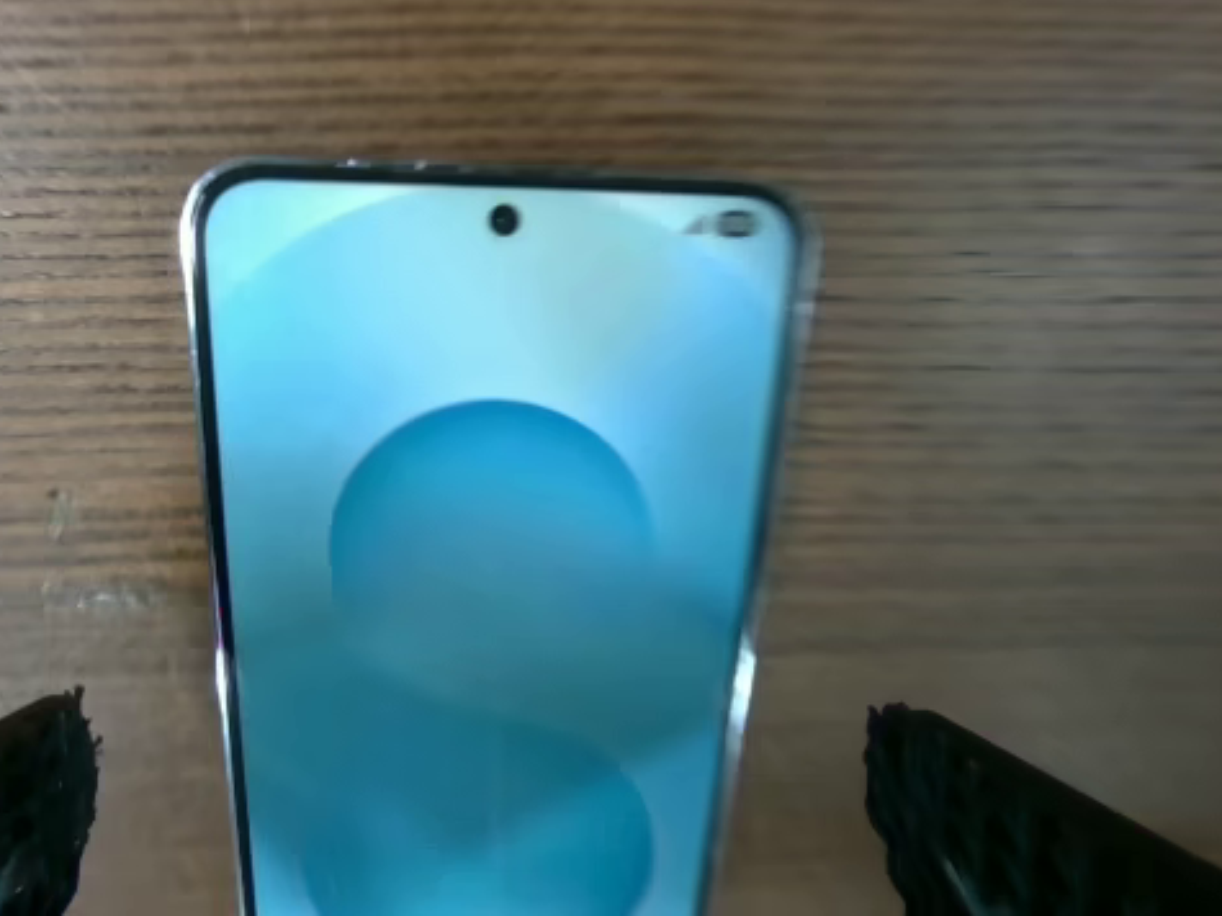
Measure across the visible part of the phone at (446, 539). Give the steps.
Actual size ≈ 7.1 cm
Edges: (212, 539), (762, 539)
Size in the image = 762 − 212 = 550 px
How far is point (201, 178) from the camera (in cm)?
9.8
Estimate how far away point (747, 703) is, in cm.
12.6
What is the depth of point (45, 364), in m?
0.103
